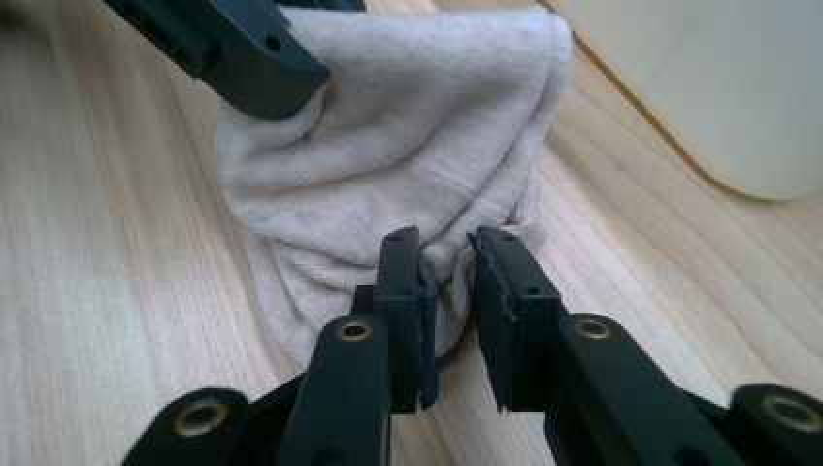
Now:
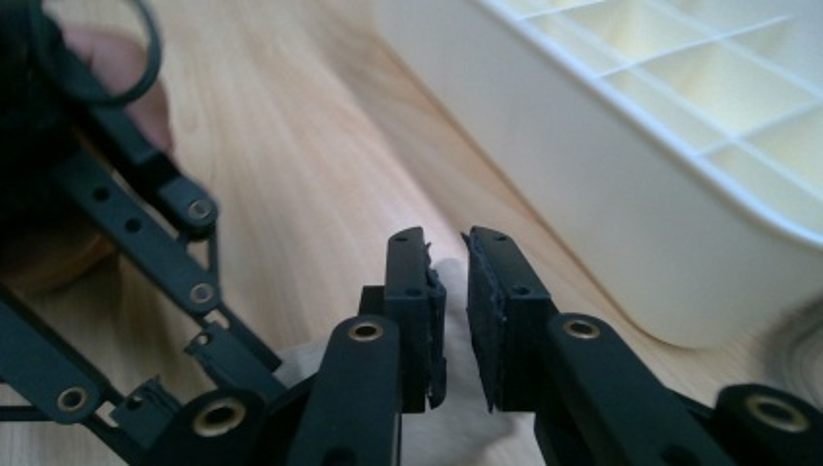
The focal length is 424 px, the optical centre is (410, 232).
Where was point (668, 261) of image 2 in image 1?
[787, 73]
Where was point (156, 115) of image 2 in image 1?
moved
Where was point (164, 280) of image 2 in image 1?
moved
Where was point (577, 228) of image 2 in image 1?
[649, 56]
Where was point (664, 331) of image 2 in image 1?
[748, 177]
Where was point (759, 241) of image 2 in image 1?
out of view
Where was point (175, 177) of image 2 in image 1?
moved
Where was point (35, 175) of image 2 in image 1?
out of view
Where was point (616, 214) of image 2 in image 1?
[716, 20]
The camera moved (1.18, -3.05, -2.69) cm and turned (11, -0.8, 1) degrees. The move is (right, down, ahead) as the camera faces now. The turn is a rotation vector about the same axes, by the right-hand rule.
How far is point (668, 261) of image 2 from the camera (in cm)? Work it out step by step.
Match in image 1: (787, 73)
Lens distortion: small
With the camera's turn undone = (787, 73) rotated by (-11, 0.8, -1) degrees = (776, 153)
Disparity in x = 776 - 668 = 108 px
Pixels from centre = 776 - 410 = 366 px
Depth = (focal length · move right - pixels from centre · move ahead) / disparity = (424 · 1.18 - 366 · (-2.69)) / 108 = (500.32 - (-984.54)) / 108 = 1484.86 / 108 = 13.7 cm
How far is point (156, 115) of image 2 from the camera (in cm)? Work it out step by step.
Match in image 1: it moved, so can't triangulate
Depth ≈ 11.9 cm
